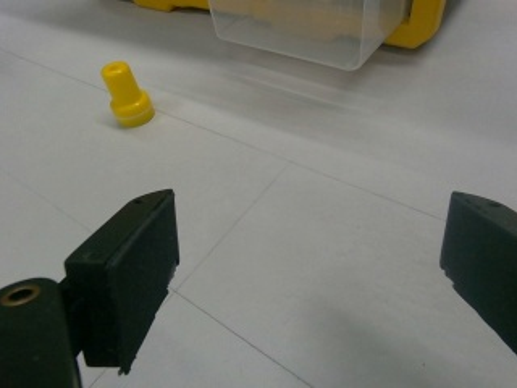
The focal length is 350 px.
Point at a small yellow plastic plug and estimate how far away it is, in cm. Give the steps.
Location: (131, 104)
Edges: (112, 100), (138, 87)
Size in the image = sqrt((138 - 112)**2 + (100 - 87)**2) = 29 px
Actual size ~ 1.9 cm
Distance from the camera = focal length * actual size / size in the image = 350 * 1.9 / 29 = 22.9 cm
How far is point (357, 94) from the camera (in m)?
0.239
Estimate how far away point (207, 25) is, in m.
0.337
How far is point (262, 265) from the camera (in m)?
0.161
